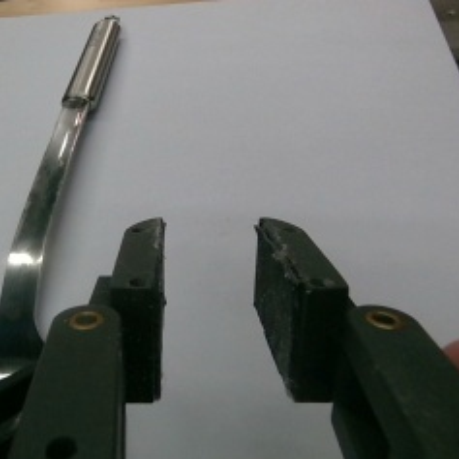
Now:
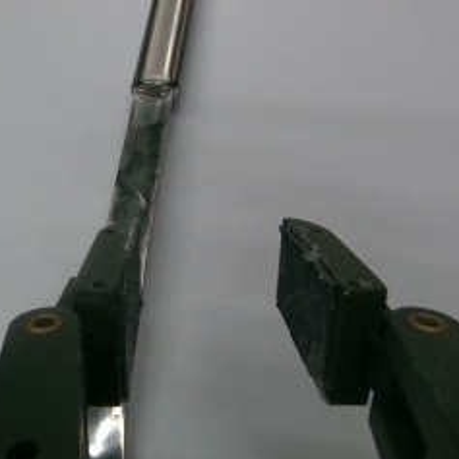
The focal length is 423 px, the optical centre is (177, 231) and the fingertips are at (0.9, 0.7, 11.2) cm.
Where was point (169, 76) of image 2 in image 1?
[89, 93]
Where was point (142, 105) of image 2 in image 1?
[67, 110]
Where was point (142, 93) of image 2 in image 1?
[68, 105]
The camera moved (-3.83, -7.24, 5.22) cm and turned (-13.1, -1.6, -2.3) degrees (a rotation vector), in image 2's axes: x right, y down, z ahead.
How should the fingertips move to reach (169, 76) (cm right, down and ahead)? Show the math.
Same point in image 1: (89, 93)
Lens distortion: small
Without the rotation = (89, 93) rotated by (13.1, 1.6, 2.3) degrees = (100, -27)
Shift in y = -27 − 76 = -103 px
Pixels from centre = -27 − 231 = -258 px
Depth = (focal length × move down − pixels from centre × move ahead) ÷ shift = (423 × (-7.24) − (-258) × 5.22) ÷ (-103) = (-3062.52 − (-1346.76)) ÷ (-103) = -1715.76 ÷ (-103) = 16.7 cm
Right of the camera = (x − centre x) × depth ÷ focal length = (169 − 177) × 16.7 ÷ 423 = -0.3 cm
Down from the camera = (y − centre y) × depth ÷ focal length = (76 − 231) × 16.7 ÷ 423 = -6.1 cm
From the fingertips = (right, down, depth) − fingertips = (-0.3, -6.1, 16.7) − (0.9, 0.7, 11.2) = (-1.2, -6.8, 5.5) cm
If I closed now, would that point be between the fingertips? no
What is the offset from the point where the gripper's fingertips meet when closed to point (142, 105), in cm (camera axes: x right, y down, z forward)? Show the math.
Same point in image 1: (67, 110)
Lens distortion: small
Without the rotation = (67, 110) rotated by (13.1, 1.6, 2.3) degrees = (77, -7)
Shift in y = -7 − 105 = -112 px
Pixels from centre = -7 − 231 = -238 px
Depth = (focal length × move down − pixels from centre × move ahead) ÷ shift = (423 × (-7.24) − (-238) × 5.22) ÷ (-112) = (-3062.52 − (-1242.36)) ÷ (-112) = -1820.16 ÷ (-112) = 16.3 cm
Right of the camera = (x − centre x) × depth ÷ focal length = (142 − 177) × 16.3 ÷ 423 = -1.3 cm
Down from the camera = (y − centre y) × depth ÷ focal length = (105 − 231) × 16.3 ÷ 423 = -4.9 cm
From the fingertips = (right, down, depth) − fingertips = (-1.3, -4.9, 16.3) − (0.9, 0.7, 11.2) = (-2.2, -5.6, 5.1) cm
If I closed now, would that point be between the fingertips? no
